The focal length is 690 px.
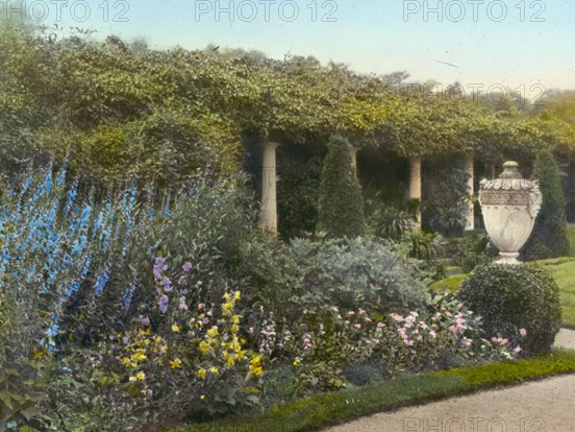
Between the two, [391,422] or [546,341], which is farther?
[546,341]

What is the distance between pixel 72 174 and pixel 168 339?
53.2 inches

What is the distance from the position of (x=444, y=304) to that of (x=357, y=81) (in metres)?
2.12

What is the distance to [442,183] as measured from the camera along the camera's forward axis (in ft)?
21.4

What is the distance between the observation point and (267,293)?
17.8 ft

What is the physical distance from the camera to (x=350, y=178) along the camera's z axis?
21.4 feet

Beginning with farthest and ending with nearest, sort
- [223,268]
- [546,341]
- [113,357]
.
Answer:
1. [546,341]
2. [223,268]
3. [113,357]

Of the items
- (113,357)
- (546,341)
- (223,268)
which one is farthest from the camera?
(546,341)

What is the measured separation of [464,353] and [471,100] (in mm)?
2238

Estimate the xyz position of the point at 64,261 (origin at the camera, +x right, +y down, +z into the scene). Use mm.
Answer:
(-1372, 278, 4280)

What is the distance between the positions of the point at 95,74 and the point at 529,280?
3976 mm

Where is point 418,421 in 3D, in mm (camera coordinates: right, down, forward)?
(868, 1359, 4595)

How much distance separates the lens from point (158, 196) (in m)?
5.40

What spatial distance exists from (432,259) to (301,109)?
6.39ft

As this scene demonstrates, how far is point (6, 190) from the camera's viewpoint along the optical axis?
4435 millimetres

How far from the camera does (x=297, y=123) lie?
611 centimetres

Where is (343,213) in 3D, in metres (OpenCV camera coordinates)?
(0.52, -0.02, 6.53)

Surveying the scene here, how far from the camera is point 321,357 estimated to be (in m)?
5.40

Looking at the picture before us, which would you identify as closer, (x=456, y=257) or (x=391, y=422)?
(x=391, y=422)

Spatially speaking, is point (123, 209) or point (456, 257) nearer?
point (123, 209)

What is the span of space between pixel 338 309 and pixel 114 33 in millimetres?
2742

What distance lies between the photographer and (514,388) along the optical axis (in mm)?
5357

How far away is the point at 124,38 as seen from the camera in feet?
15.4
